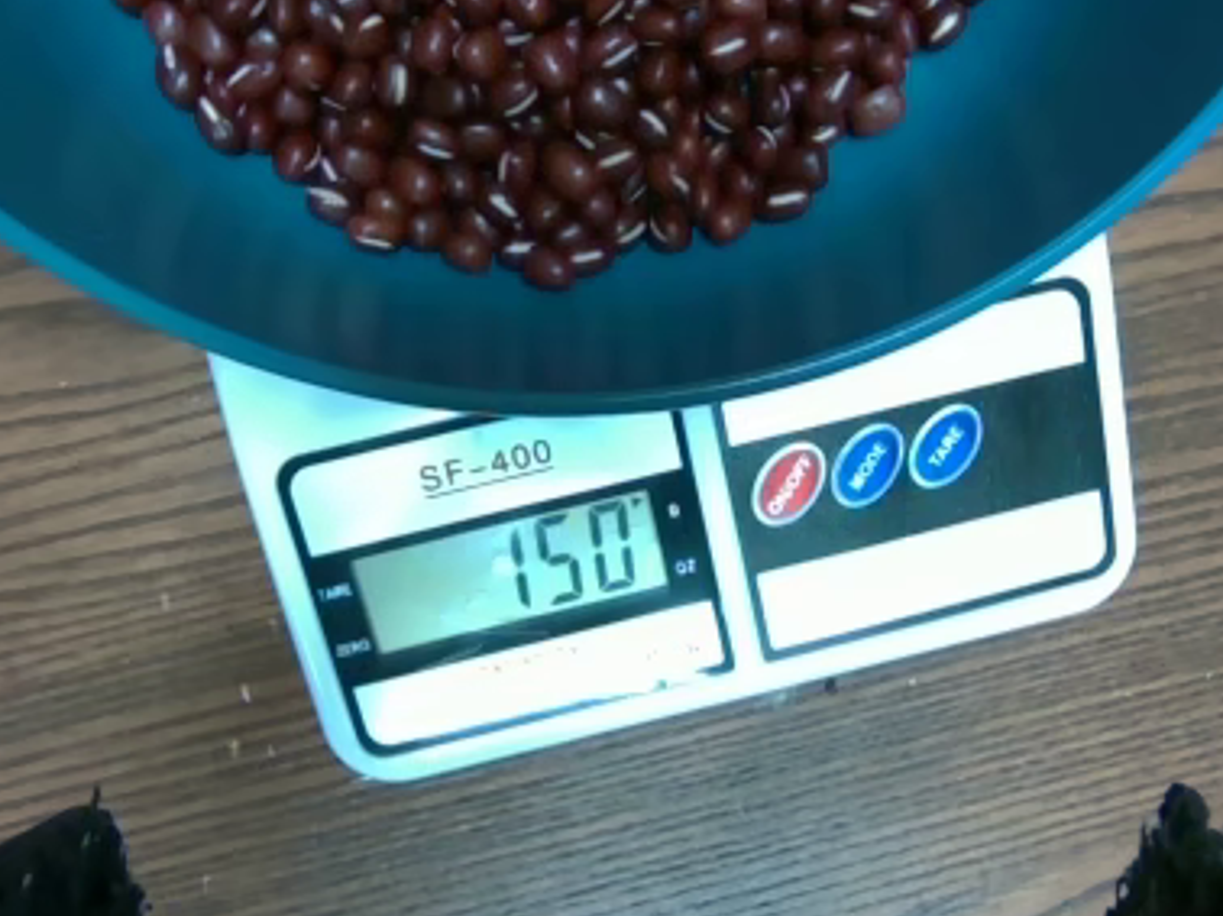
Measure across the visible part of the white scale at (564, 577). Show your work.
Actual size ≈ 15.2 cm
Edges: (274, 575), (1127, 459)
Size in the image = √((1127 − 274)² + (575 − 459)²) = 861 px
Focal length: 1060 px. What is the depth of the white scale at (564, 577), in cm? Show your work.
Distance from the camera = focal length × actual size / size in the image = 1060 × 15.2 / 861 = 18.7 cm
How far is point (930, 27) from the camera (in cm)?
15.0
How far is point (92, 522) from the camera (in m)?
0.193
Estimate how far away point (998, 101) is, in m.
0.143
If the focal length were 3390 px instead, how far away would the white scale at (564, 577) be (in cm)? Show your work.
Distance from the camera = focal length × actual size / size in the image = 3390 × 15.2 / 861 = 59.8 cm
